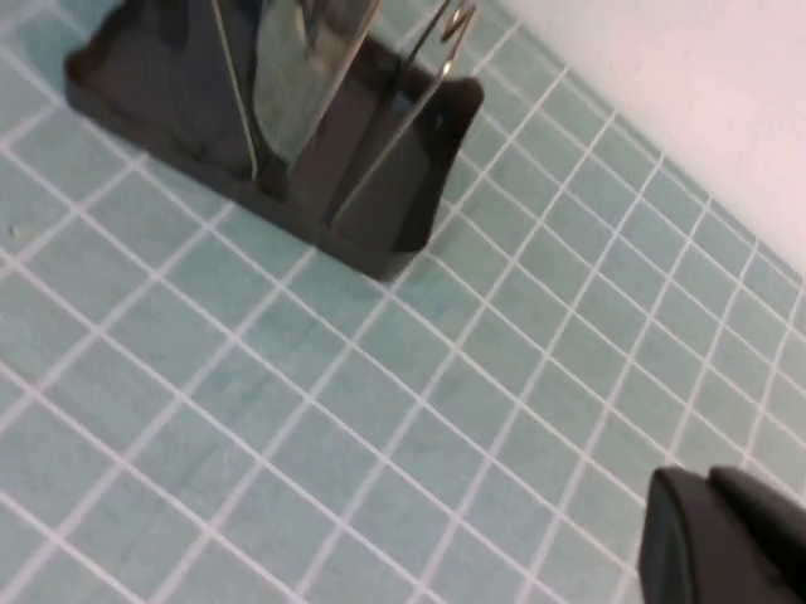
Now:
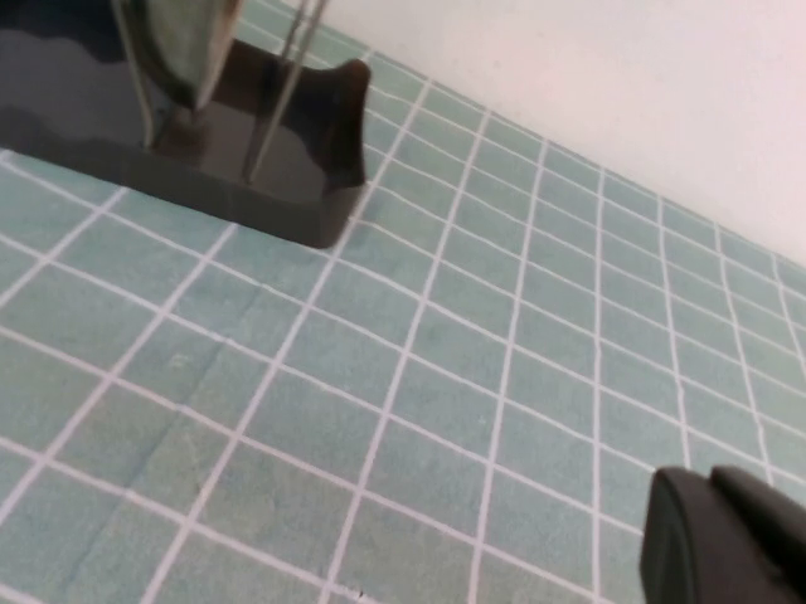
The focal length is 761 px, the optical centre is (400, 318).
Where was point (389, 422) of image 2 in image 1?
[386, 467]
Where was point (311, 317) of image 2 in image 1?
[351, 356]
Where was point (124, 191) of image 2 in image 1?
[231, 207]
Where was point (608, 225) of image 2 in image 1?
[681, 275]
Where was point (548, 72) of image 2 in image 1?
[684, 96]
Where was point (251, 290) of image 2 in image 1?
[309, 322]
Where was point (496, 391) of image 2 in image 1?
[487, 450]
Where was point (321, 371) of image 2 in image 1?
[346, 411]
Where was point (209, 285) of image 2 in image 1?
[277, 313]
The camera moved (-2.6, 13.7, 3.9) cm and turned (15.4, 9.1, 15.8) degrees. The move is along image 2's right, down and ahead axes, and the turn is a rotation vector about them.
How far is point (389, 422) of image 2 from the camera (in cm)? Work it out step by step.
In image 1: (386, 467)
Lens distortion: small
With the camera's turn undone = (386, 467) rotated by (-15.4, -9.1, -15.8) degrees = (334, 714)
Disparity in y = 714 - 422 = 292 px
Pixels from centre = 714 - 318 = 396 px
Depth = (focal length * move down - pixels from centre * move ahead) / disparity = (761 * 13.7 - 396 * 3.9) / 292 = (10425.7 - 1544.4) / 292 = 8881.3 / 292 = 30.4 cm
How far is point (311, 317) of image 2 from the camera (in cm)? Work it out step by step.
In image 1: (351, 356)
Lens distortion: small
With the camera's turn undone = (351, 356) rotated by (-15.4, -9.1, -15.8) degrees = (265, 601)
Disparity in y = 601 - 317 = 284 px
Pixels from centre = 601 - 318 = 283 px
Depth = (focal length * move down - pixels from centre * move ahead) / disparity = (761 * 13.7 - 283 * 3.9) / 284 = (10425.7 - 1103.7) / 284 = 9322 / 284 = 32.8 cm
